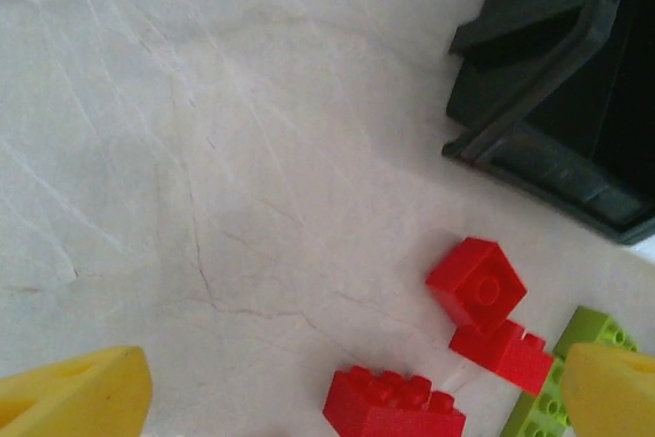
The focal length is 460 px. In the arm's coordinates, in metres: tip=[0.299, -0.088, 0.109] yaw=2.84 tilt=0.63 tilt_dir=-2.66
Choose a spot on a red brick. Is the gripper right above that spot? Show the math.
Red brick: pixel (394, 414)
Where the gripper would land: (242, 282)
Gap right in the image ≈ 0.048 m
Gap up in the image ≈ -0.048 m
Image right, in the arm's axes = (cos(yaw), sin(yaw)) = (cos(2.84), sin(2.84)) = (-0.955, 0.297)
Image up, in the arm's axes = (-sin(yaw), cos(yaw)) = (-0.297, -0.955)
Move = gap right * image right + gap up * image up = 0.048 * (-0.955, 0.297) + (-0.048) * (-0.297, -0.955) = (-0.032, 0.060) m
Target = tip + move = (0.299, -0.088) + (-0.032, 0.060) = (0.267, -0.028) m
Length of the move = sqrt((-0.032)^2 + 0.060^2) = 0.068 m
Lined up (within 0.02 m)? 0.068 >= 0.02, so no
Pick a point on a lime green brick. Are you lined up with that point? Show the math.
Lime green brick: pixel (545, 416)
Where the gripper would land: (242, 282)
Gap right in the image ≈ 0.153 m
Gap up in the image ≈ -0.083 m
Image right, in the arm's axes = (cos(yaw), sin(yaw)) = (cos(2.84), sin(2.84)) = (-0.955, 0.297)
Image up, in the arm's axes = (-sin(yaw), cos(yaw)) = (-0.297, -0.955)
Move = gap right * image right + gap up * image up = 0.153 * (-0.955, 0.297) + (-0.083) * (-0.297, -0.955) = (-0.121, 0.125) m
Target = tip + move = (0.299, -0.088) + (-0.121, 0.125) = (0.178, 0.037) m
Length of the move = sqrt((-0.121)^2 + 0.125^2) = 0.174 m
Lined up (within 0.02 m)? 0.174 >= 0.02, so no
